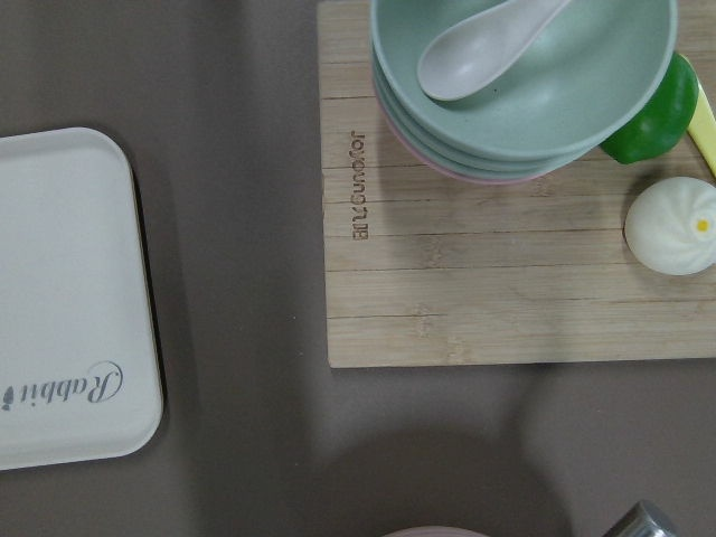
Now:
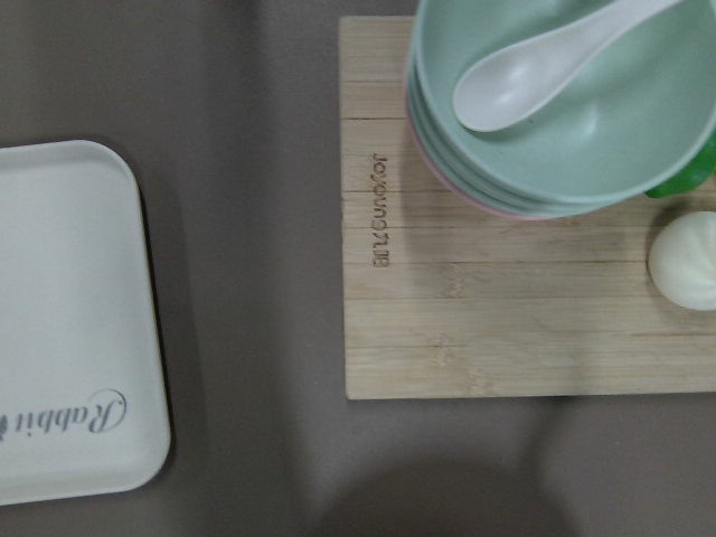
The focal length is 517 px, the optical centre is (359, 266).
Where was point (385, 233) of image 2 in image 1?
[364, 207]
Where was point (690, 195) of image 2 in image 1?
[665, 162]
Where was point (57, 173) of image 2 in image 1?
[57, 158]
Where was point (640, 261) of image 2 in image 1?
[616, 229]
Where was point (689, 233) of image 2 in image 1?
[662, 197]
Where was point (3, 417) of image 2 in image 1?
[10, 389]
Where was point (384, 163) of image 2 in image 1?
[362, 140]
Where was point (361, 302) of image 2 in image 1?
[343, 274]
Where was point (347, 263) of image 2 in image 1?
[328, 236]
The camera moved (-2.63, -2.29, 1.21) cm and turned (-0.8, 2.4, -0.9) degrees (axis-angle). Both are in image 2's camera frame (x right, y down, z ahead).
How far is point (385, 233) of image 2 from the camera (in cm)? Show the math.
Match in image 1: (364, 207)
Lens distortion: small
With the camera's turn undone = (364, 207) rotated by (0.8, -2.4, 0.9) degrees = (343, 200)
Shift in x = 343 - 385 = -42 px
Pixels from centre = 343 - 359 = -16 px
Depth = (focal length * move right - pixels from centre * move ahead) / shift = (517 * (-2.63) - (-16) * 1.21) / (-42) = (-1359.71 - (-19.36)) / (-42) = -1340.35 / (-42) = 31.9 cm
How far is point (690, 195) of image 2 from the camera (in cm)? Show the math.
Match in image 1: (665, 162)
Lens distortion: small
With the camera's turn undone = (665, 162) rotated by (0.8, -2.4, 0.9) degrees = (639, 162)
Shift in x = 639 - 690 = -51 px
Pixels from centre = 639 - 359 = 280 px
Depth = (focal length * move right - pixels from centre * move ahead) / shift = (517 * (-2.63) - 280 * 1.21) / (-51) = (-1359.71 - 338.8) / (-51) = -1698.51 / (-51) = 33.3 cm
